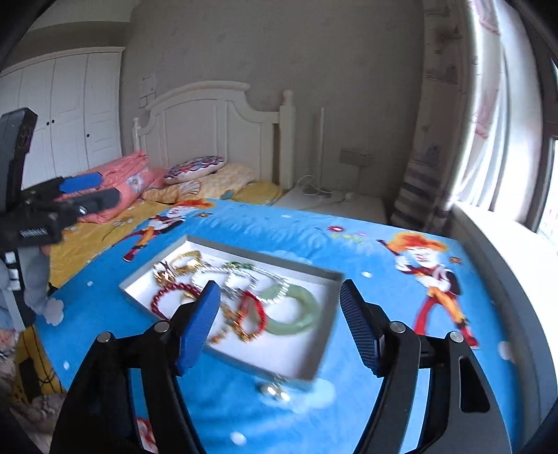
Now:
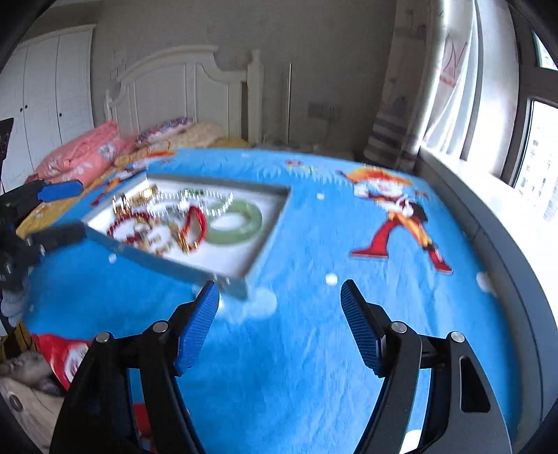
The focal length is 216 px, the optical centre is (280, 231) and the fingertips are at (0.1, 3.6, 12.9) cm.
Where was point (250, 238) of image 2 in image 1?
[308, 328]
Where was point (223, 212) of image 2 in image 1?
[279, 300]
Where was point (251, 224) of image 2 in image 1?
[309, 316]
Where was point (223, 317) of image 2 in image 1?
[288, 406]
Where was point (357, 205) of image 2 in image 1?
[400, 282]
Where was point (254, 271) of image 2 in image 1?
[318, 374]
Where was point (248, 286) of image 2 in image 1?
[312, 385]
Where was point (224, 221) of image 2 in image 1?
[279, 306]
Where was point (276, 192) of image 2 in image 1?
[329, 276]
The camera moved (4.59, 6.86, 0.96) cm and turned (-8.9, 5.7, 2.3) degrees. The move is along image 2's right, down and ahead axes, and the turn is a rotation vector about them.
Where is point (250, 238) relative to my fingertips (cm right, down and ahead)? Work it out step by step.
Match in image 1: (308, 328)
Lens distortion: too large to triangulate
Depth by eye ≈ 24.4 cm
Right of the camera = (x − centre x) × depth ÷ focal length = (250 − 280) × 24.4 ÷ 216 = -3.4 cm
Down from the camera = (y − centre y) × depth ÷ focal length = (238 − 231) × 24.4 ÷ 216 = 0.8 cm
From the fingertips = (right, down, depth) − fingertips = (-3.4, 0.8, 24.4) − (0.1, 3.6, 12.9) = (-3.5, -2.8, 11.5) cm
Between the fingers? no
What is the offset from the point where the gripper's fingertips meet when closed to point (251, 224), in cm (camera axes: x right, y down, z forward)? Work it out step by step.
Match in image 1: (309, 316)
Lens distortion: too large to triangulate
Depth by eye ≈ 23.9 cm
Right of the camera = (x − centre x) × depth ÷ focal length = (251 − 280) × 23.9 ÷ 216 = -3.2 cm
Down from the camera = (y − centre y) × depth ÷ focal length = (224 − 231) × 23.9 ÷ 216 = -0.8 cm
From the fingertips = (right, down, depth) − fingertips = (-3.2, -0.8, 23.9) − (0.1, 3.6, 12.9) = (-3.3, -4.4, 11.0) cm
Between the fingers? no
